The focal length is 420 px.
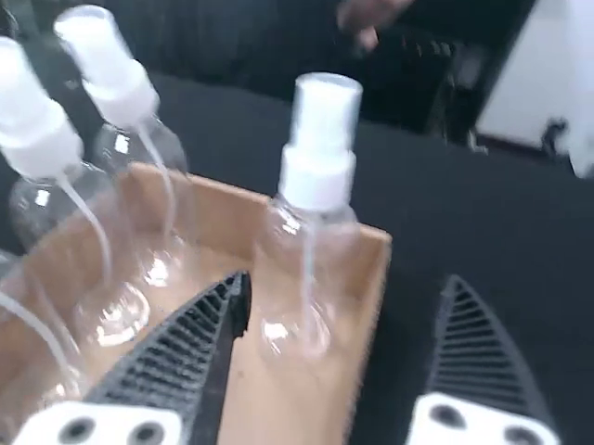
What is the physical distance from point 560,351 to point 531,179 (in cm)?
14.7

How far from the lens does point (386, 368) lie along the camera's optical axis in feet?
0.69

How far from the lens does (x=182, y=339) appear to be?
99 millimetres

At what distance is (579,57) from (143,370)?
1.54 m

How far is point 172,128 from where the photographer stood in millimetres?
338

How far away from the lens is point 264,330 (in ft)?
0.71

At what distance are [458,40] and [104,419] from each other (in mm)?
1536

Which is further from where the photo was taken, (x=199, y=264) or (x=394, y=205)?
(x=394, y=205)

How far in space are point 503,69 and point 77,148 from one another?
60.05 inches

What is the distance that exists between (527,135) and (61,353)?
160.0 centimetres

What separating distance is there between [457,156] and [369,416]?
22.4cm

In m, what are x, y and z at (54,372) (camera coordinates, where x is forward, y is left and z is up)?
(0.199, 0.112, -0.073)

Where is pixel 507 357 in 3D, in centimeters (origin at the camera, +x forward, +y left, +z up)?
(9.0, -4.6, -3.0)

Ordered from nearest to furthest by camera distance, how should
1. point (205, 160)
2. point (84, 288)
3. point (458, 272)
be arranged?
point (84, 288) < point (458, 272) < point (205, 160)

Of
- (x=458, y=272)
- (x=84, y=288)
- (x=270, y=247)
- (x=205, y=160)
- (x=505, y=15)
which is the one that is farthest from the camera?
(x=505, y=15)

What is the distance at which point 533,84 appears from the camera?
136.5 centimetres

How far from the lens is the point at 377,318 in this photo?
0.23m

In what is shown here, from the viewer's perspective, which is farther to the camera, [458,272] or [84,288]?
[458,272]

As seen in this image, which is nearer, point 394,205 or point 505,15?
point 394,205

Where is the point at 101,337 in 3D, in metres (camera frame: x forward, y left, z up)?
(0.210, 0.094, -0.059)

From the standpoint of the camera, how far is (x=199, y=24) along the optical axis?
56.6 cm

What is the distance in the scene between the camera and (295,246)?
0.16 metres

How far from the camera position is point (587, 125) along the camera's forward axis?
4.320 feet
